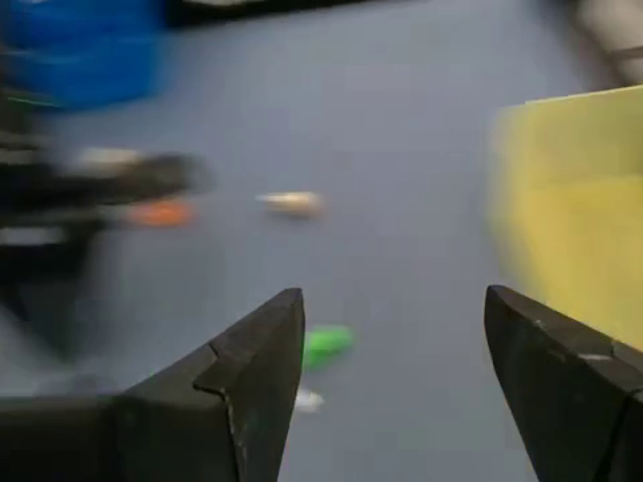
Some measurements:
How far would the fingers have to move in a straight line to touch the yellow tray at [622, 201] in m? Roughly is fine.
0.24 meters

